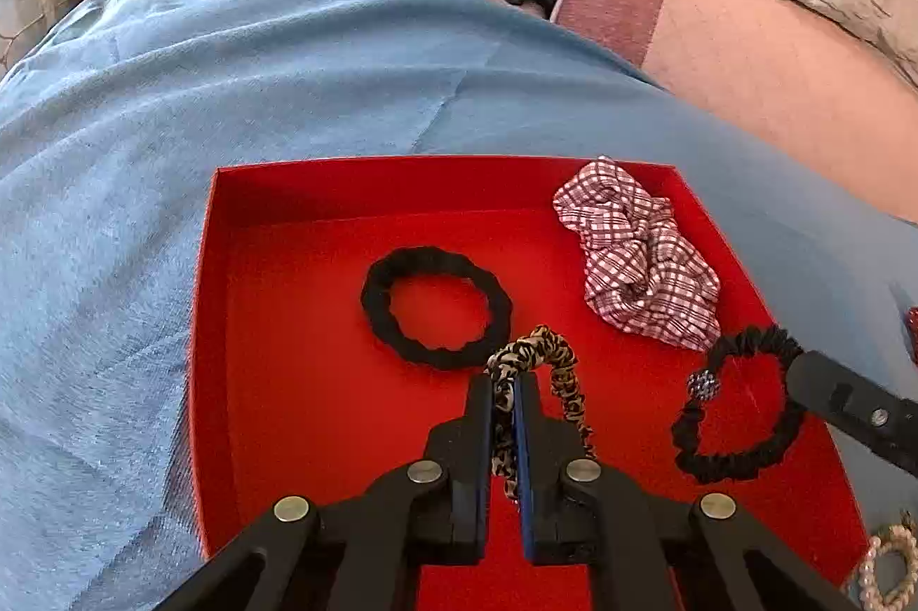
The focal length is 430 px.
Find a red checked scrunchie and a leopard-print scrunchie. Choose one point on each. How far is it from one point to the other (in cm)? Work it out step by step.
Red checked scrunchie: at (637, 254), depth ≈ 18.0 cm
Leopard-print scrunchie: at (543, 359), depth ≈ 13.5 cm
Offset across the image ≈ 5.7 cm
Depth offset = 18.0 - 13.5 = 4.5 cm
Distance = √(offset across the image² + depth offset²) = √(5.7² + 4.5²) = 7.3 cm
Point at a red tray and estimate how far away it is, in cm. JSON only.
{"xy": [282, 366], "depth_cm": 13.9}
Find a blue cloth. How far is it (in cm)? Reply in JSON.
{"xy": [156, 121], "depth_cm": 17.3}
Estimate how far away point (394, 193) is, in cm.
18.5
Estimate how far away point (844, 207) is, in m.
0.390
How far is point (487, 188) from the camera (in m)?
0.201
